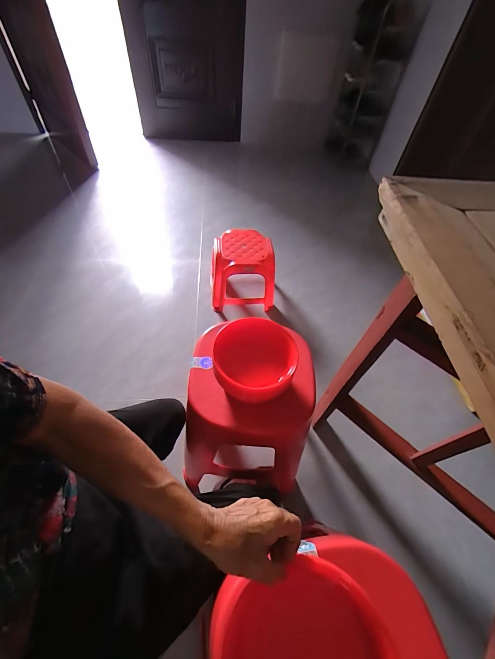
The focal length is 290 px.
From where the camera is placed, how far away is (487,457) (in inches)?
36.13

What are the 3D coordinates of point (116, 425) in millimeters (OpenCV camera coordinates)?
(-138, 101, 301)

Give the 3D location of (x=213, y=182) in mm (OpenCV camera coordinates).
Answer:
(-259, -1086, 2165)

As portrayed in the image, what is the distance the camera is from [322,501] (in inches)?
37.25

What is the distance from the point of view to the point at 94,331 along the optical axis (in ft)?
4.433

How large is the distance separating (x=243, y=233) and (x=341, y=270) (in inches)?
23.98

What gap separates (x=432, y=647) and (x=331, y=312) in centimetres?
119.8

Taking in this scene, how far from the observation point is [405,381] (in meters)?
1.226

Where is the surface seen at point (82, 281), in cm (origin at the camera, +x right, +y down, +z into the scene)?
(-87.7, -25.5, 153.3)

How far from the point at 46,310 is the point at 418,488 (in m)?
1.730

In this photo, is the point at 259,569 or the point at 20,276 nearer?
the point at 259,569

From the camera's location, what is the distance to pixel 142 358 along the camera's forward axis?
1.236 metres

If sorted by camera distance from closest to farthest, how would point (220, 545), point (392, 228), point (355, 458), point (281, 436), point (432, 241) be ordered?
point (220, 545) → point (432, 241) → point (392, 228) → point (281, 436) → point (355, 458)

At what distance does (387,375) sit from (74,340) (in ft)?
4.575

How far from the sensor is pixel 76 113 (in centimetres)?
190.2

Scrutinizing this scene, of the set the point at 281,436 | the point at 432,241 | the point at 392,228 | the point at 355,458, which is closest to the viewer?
the point at 432,241

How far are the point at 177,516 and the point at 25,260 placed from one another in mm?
1913

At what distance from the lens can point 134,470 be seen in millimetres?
288

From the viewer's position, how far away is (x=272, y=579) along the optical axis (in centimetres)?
29.6

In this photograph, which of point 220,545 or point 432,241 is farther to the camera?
point 432,241

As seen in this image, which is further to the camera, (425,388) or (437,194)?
(425,388)

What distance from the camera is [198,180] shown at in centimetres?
219.4

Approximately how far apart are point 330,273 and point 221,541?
1.479 metres
